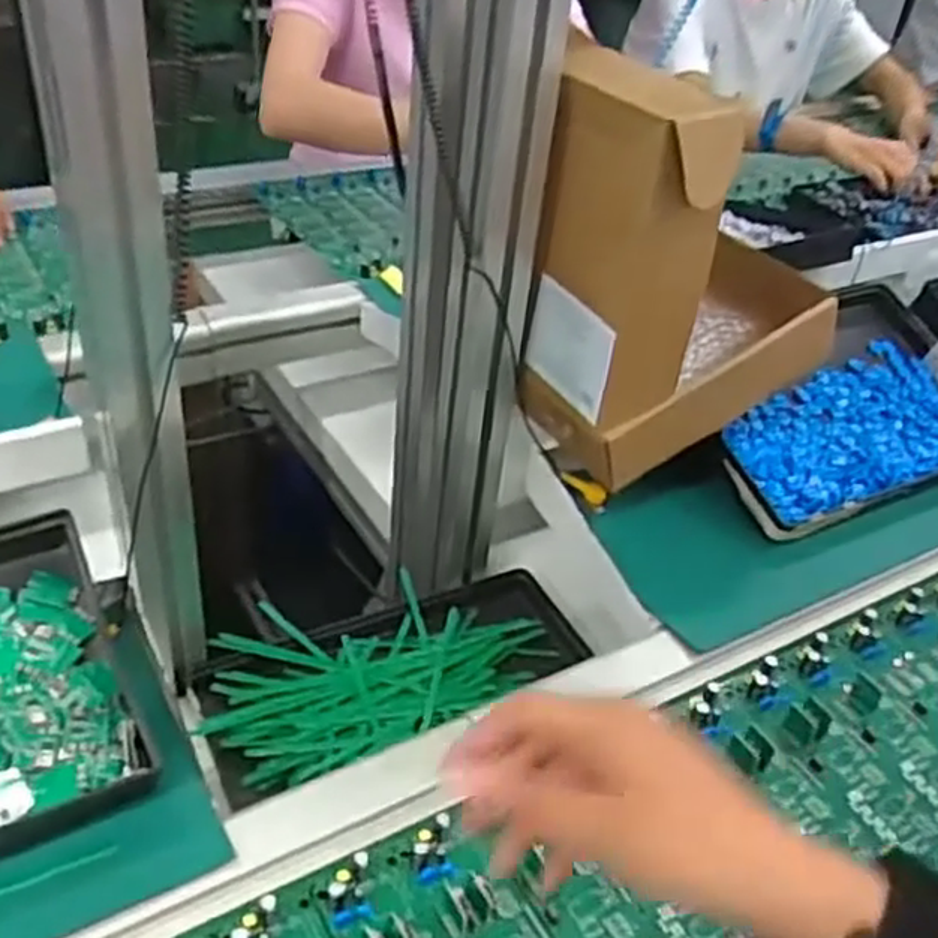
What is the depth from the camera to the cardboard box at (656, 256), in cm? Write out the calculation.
Edges: (617, 52), (617, 490)
Actual size across the line of sight ≈ 30.4 cm
Size in the image = 490 - 52 = 438 px
Focal length ≈ 970 px
Distance from the camera = focal length * actual size / size in the image = 970 * 30.4 / 438 = 67.3 cm
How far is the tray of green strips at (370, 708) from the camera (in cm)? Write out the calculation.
Edges: (198, 731), (542, 588)
Actual size across the line of sight ≈ 27.9 cm
Size in the image = sqrt((542 - 198)^2 + (731 - 588)^2) = 373 px
Distance from the camera = focal length * actual size / size in the image = 970 * 27.9 / 373 = 72.6 cm
